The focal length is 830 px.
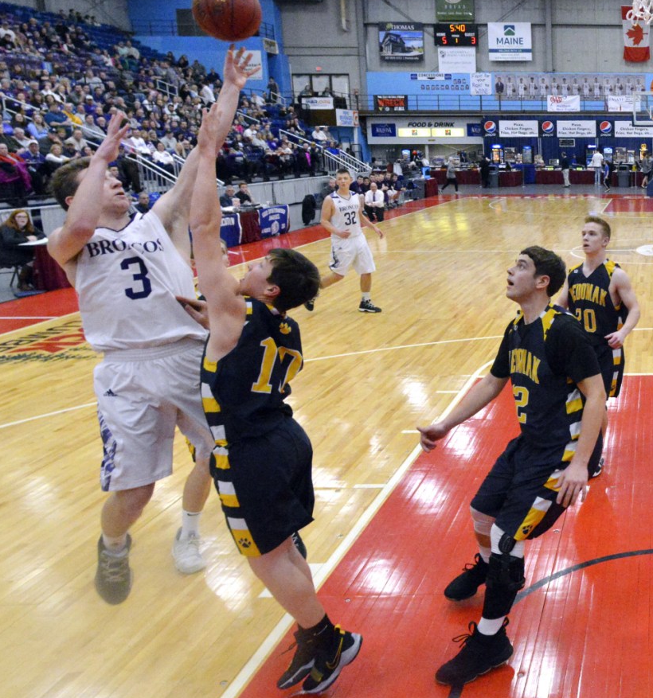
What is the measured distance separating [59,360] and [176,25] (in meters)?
29.6

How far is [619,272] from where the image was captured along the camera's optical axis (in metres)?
5.38

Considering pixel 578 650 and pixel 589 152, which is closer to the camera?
pixel 578 650

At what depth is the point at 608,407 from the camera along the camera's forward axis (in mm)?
6748

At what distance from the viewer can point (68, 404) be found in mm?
7533

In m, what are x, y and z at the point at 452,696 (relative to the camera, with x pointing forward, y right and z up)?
(3.20, 0.49, -1.34)

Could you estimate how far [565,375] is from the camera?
331 centimetres

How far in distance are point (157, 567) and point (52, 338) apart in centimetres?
649

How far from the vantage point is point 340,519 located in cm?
490

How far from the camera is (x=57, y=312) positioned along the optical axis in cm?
1187

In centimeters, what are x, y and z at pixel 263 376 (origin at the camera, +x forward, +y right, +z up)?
(300, -23, -10)

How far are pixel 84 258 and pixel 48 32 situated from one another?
2538 centimetres

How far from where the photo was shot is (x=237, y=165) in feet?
73.7

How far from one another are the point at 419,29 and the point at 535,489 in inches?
1489

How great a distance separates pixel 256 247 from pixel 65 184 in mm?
14673

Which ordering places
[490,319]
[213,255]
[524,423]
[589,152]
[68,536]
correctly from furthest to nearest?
[589,152] → [490,319] → [68,536] → [524,423] → [213,255]

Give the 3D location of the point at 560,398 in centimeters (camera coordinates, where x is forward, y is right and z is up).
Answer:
(334, 94, -20)

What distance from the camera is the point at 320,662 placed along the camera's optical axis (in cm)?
318

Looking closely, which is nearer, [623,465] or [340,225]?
[623,465]

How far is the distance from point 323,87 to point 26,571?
36.0m

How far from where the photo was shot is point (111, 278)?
3.60m

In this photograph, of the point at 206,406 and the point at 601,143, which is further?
the point at 601,143

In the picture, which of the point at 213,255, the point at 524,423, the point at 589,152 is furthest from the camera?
the point at 589,152
